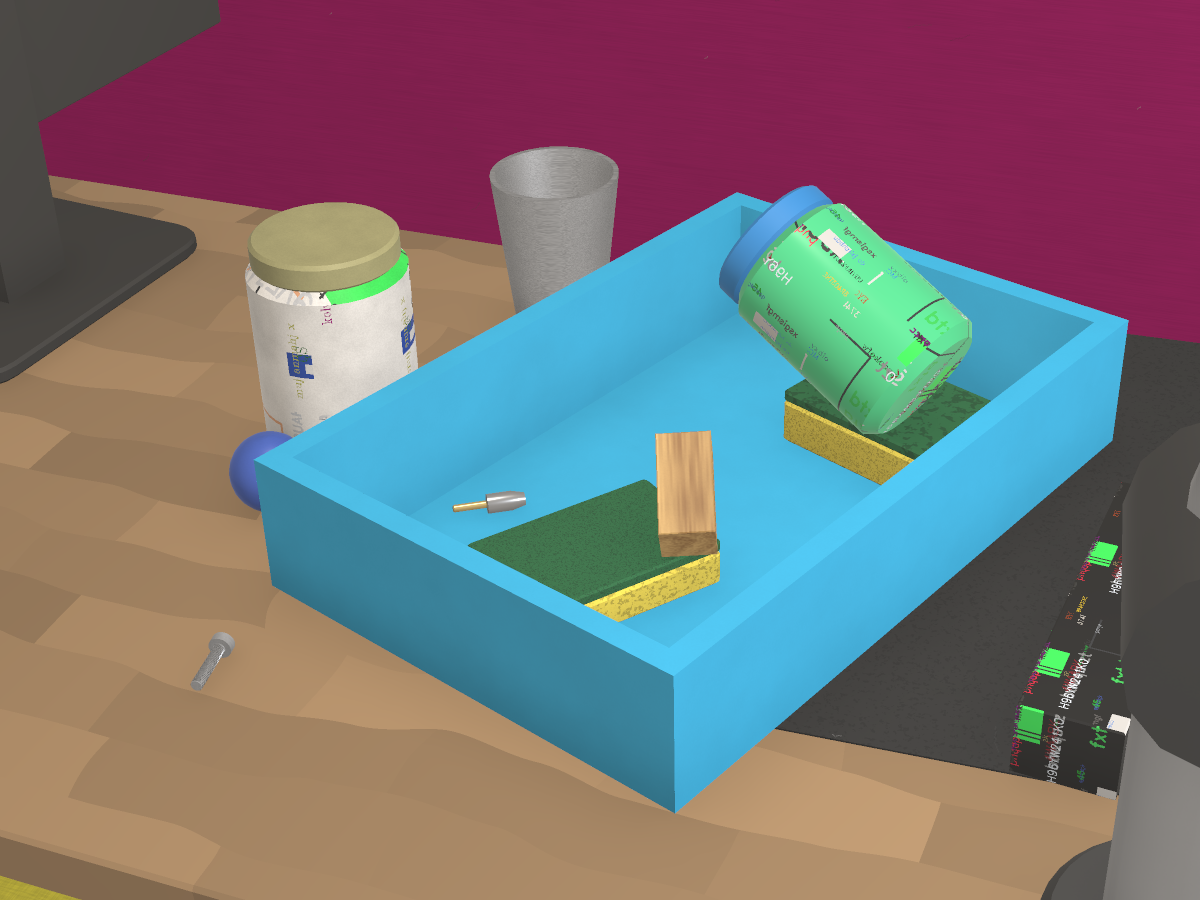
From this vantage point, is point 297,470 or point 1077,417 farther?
point 1077,417

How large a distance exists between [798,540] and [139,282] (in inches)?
19.48

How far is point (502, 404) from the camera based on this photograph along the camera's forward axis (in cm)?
104.8

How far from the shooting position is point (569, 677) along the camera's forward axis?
2.749 ft

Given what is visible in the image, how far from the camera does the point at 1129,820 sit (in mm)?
680

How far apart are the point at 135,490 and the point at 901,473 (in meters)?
0.418

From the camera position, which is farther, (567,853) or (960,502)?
(960,502)

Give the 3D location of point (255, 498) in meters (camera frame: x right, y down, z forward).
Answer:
(-0.179, 0.025, 1.011)

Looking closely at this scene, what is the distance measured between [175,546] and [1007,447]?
1.401 ft

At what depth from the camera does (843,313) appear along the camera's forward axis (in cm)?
96.7

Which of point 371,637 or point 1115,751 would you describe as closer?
point 1115,751

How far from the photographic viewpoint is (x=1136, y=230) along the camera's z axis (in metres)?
1.356

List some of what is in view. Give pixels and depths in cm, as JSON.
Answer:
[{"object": "plug", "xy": [495, 502], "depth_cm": 101.3}, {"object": "bolt", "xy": [217, 651], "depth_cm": 92.0}]

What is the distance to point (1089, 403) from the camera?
1025 millimetres

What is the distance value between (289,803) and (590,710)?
137 mm

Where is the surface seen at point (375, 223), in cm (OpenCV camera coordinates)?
(-11.8, -11.9, 102.2)

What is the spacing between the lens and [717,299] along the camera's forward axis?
1.173 m

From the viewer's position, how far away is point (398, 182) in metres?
1.567
